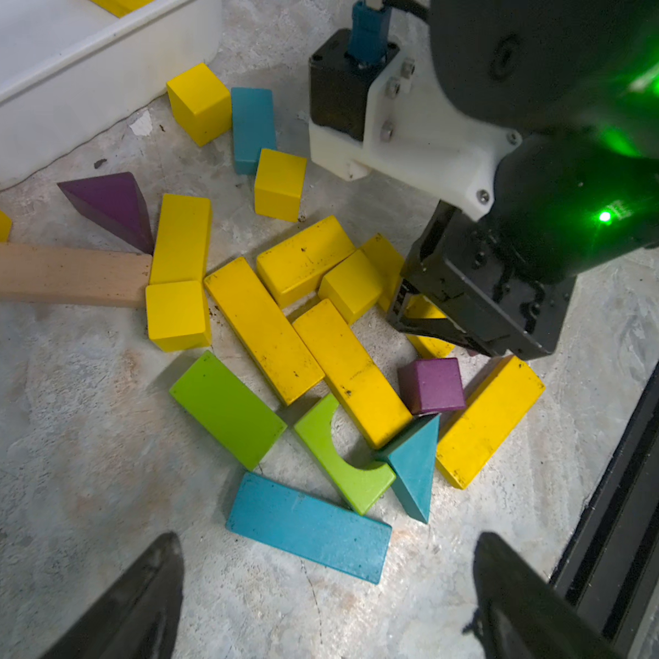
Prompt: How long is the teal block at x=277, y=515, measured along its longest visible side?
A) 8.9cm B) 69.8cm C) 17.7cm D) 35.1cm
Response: A) 8.9cm

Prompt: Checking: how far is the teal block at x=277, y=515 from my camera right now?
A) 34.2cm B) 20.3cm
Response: B) 20.3cm

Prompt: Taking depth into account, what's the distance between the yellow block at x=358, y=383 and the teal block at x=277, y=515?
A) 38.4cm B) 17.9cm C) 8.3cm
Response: C) 8.3cm

